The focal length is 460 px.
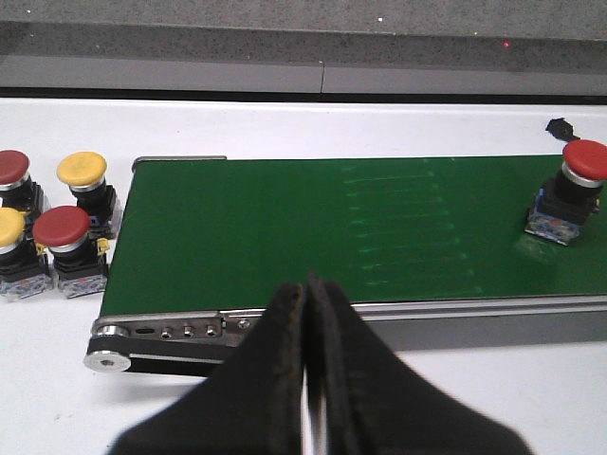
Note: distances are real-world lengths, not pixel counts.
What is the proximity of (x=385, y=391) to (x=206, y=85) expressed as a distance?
1.792 ft

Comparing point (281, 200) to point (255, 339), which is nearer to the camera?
point (255, 339)

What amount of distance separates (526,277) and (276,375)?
31.1cm

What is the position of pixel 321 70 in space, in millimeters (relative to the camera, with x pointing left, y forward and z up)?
(-20, 558, 163)

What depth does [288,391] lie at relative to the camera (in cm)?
7.0

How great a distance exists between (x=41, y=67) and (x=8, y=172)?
223 mm

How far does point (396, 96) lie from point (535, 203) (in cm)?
28.1

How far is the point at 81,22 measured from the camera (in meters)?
0.499

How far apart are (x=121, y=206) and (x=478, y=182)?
1.090ft

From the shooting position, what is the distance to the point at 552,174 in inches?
16.28

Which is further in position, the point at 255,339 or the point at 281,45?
the point at 281,45

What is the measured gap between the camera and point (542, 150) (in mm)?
547

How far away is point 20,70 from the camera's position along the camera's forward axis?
544 millimetres

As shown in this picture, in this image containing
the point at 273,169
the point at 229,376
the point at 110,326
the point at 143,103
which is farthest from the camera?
the point at 143,103

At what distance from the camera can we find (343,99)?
0.594 meters

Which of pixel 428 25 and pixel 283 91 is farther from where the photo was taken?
pixel 283 91

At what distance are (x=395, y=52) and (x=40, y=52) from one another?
0.403m

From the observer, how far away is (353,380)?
0.072m

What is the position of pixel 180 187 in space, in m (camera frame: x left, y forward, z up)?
(0.101, 0.381, 0.016)

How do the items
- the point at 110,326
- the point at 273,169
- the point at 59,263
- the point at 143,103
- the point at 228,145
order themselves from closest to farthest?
the point at 110,326
the point at 59,263
the point at 273,169
the point at 228,145
the point at 143,103

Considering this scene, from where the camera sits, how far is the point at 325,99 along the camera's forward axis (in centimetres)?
59.2

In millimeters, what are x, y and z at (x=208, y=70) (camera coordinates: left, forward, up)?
(114, 552, 161)

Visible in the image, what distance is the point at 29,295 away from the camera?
0.381m
